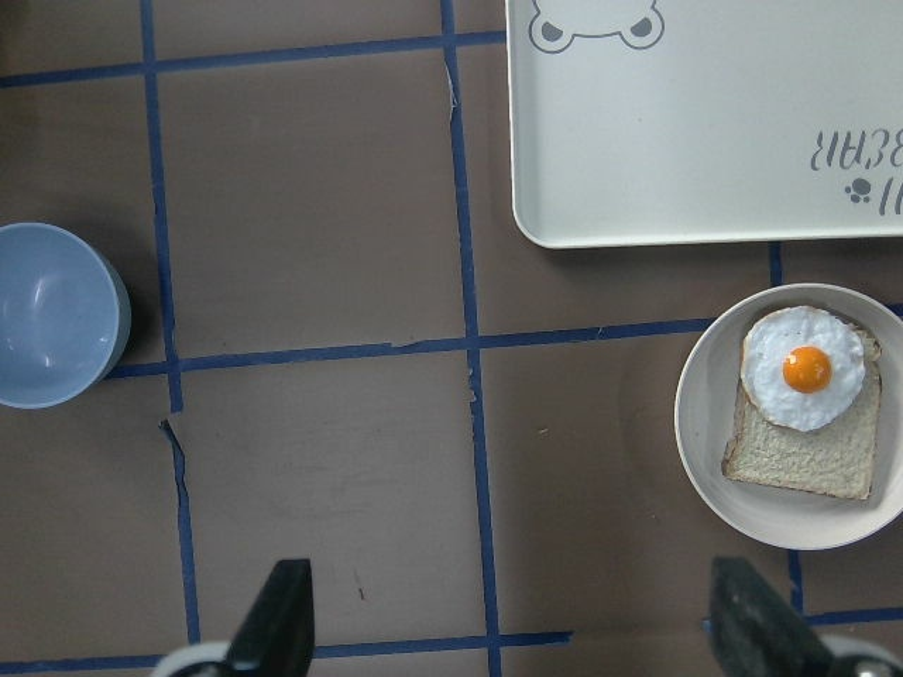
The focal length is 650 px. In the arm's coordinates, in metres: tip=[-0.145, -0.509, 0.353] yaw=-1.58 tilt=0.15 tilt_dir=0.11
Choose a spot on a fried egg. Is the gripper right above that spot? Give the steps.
Fried egg: pixel (804, 366)
Where the gripper would land: (483, 427)
Gap right in the image ≈ 0.233 m
Gap up in the image ≈ 0.045 m
Image right, in the arm's axes = (cos(yaw), sin(yaw)) = (cos(-1.58), sin(-1.58)) = (-0.009, -1.000)
Image up, in the arm's axes = (-sin(yaw), cos(yaw)) = (1.000, -0.009)
Move = gap right × image right + gap up × image up = 0.233 × (-0.009, -1.000) + 0.045 × (1.000, -0.009) = (0.043, -0.233) m
Target = tip + move = (-0.145, -0.509) + (0.043, -0.233) = (-0.102, -0.742) m
Distance to move = √(0.043² + (-0.233)²) = 0.237 m
Lined up (within 0.02 m)? 0.237 ≥ 0.02, so no
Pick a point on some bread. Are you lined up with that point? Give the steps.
Bread: pixel (828, 461)
Where the gripper would land: (483, 427)
Gap right in the image ≈ 0.258 m
Gap up in the image ≈ -0.029 m
Image right, in the arm's axes = (cos(yaw), sin(yaw)) = (cos(-1.58), sin(-1.58)) = (-0.009, -1.000)
Image up, in the arm's axes = (-sin(yaw), cos(yaw)) = (1.000, -0.009)
Move = gap right × image right + gap up × image up = 0.258 × (-0.009, -1.000) + (-0.029) × (1.000, -0.009) = (-0.031, -0.258) m
Target = tip + move = (-0.145, -0.509) + (-0.031, -0.258) = (-0.176, -0.767) m
Distance to move = √((-0.031)² + (-0.258)²) = 0.260 m
Lined up (within 0.02 m)? 0.260 ≥ 0.02, so no
